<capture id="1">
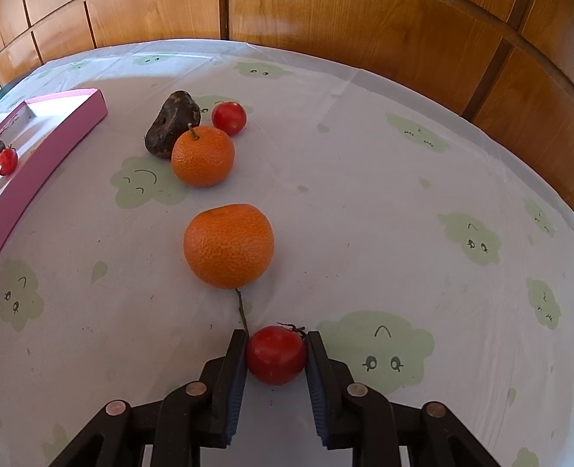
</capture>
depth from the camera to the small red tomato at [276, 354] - 9.7 centimeters
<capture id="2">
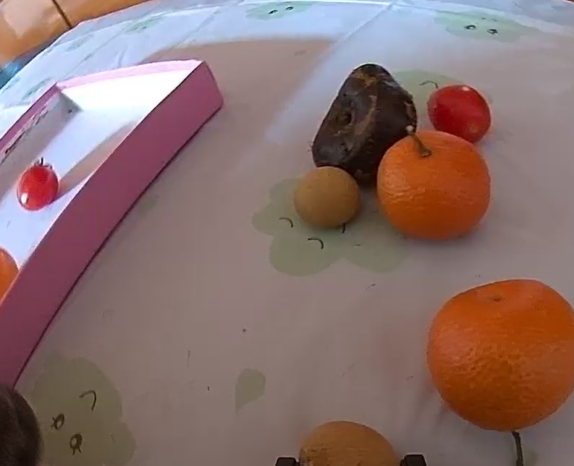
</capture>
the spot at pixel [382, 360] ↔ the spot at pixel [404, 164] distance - 6.4 centimeters
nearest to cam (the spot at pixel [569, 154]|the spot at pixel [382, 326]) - the spot at pixel [382, 326]
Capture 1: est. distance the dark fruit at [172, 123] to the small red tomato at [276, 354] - 15.1 centimeters
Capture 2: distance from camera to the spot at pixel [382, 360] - 13.1 centimeters
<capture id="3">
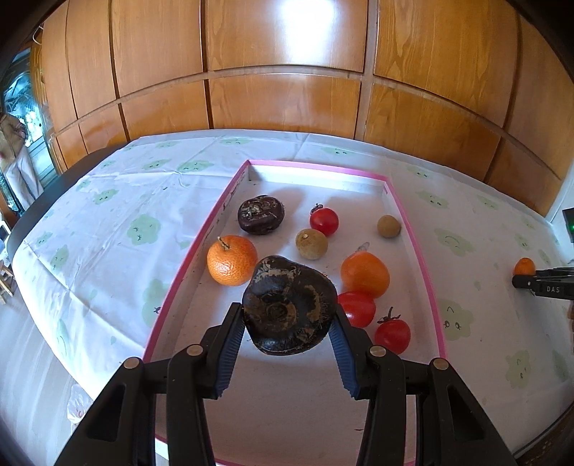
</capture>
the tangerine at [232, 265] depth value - 15.2 centimeters
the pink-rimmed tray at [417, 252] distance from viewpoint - 17.1 centimeters
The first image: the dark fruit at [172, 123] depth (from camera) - 15.3 centimeters
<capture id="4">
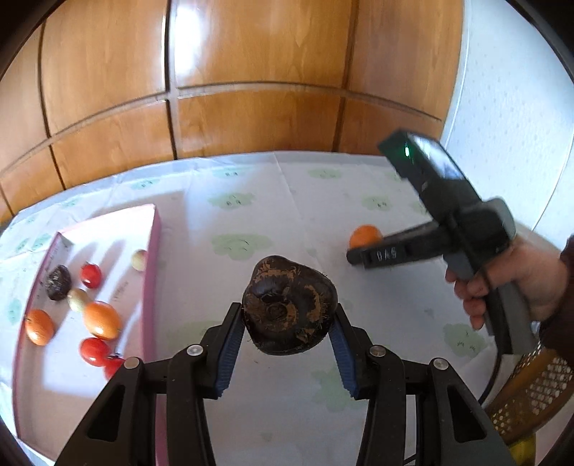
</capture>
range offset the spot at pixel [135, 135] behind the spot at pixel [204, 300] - 16.8 centimeters
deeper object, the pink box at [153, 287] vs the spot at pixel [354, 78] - the spot at pixel [354, 78]
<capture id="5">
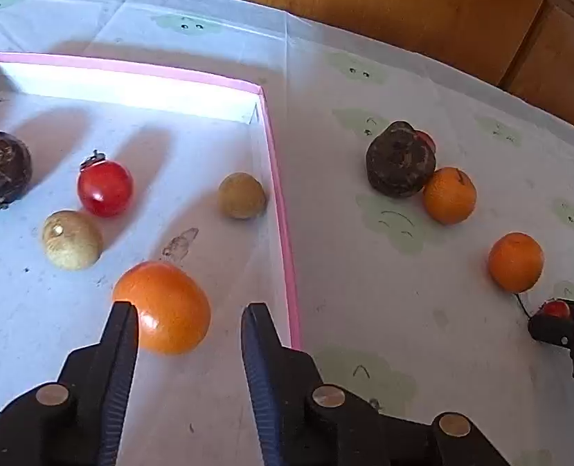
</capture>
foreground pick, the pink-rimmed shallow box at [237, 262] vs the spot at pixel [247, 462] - the spot at pixel [247, 462]
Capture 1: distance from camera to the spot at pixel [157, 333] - 11.3 centimeters
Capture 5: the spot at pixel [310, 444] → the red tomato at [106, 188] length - 15.5 centimeters
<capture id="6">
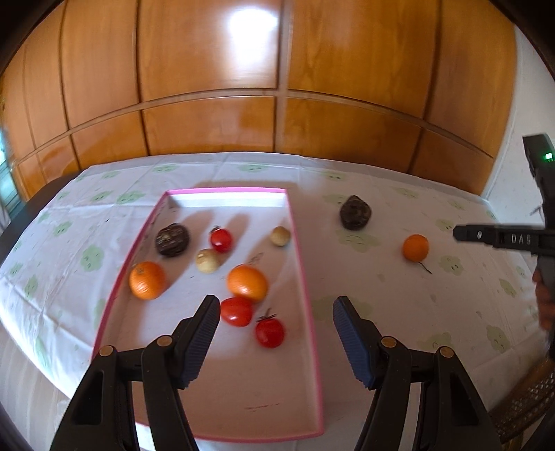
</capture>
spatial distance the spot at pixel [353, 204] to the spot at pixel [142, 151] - 59.7 centimeters
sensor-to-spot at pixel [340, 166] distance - 47.0 centimeters
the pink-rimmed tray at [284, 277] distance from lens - 23.0 centimeters
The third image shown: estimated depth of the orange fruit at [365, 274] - 15.2 centimeters
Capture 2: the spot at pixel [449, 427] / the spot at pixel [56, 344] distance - 16.9 centimeters
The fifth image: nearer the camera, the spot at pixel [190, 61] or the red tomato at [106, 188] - the red tomato at [106, 188]
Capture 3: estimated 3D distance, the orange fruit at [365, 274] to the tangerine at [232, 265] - 9.5 centimeters
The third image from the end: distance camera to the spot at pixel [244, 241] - 26.4 centimeters
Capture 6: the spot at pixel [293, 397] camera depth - 14.0 centimeters
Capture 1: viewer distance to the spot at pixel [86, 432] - 4.1 centimeters
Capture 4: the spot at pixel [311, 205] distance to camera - 32.8 centimeters
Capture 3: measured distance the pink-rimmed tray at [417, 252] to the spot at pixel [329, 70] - 43.1 centimeters
